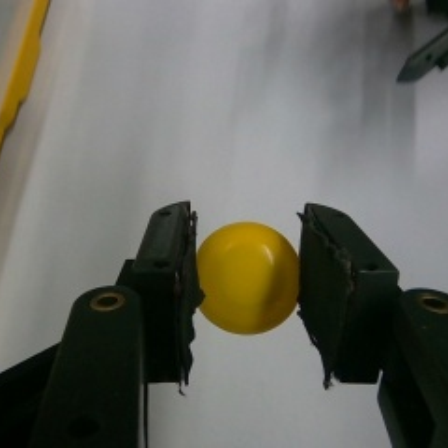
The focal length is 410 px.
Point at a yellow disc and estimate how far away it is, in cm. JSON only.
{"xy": [249, 266], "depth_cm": 8.9}
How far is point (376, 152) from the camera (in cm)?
29.4
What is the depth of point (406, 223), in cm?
27.8
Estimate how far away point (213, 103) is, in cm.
31.1
